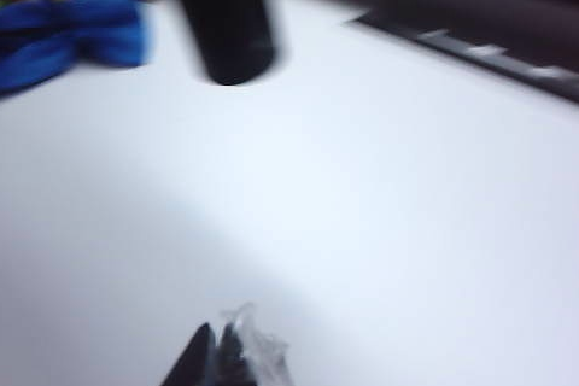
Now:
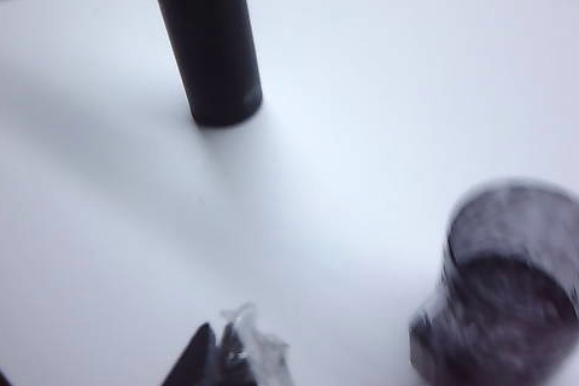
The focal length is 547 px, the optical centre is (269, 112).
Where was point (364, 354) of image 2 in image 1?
out of view
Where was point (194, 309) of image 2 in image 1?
out of view
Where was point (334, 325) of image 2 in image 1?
out of view
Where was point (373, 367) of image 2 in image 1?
out of view
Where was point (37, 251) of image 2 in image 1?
out of view
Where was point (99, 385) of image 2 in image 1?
out of view
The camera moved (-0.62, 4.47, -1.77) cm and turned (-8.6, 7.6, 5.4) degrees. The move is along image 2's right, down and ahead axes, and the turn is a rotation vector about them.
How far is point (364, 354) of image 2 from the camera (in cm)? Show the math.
Match in image 1: out of view, so can't triangulate
Estimated depth: about 32.0 cm
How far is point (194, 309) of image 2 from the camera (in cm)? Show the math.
Match in image 1: out of view, so can't triangulate
Estimated depth: about 35.0 cm
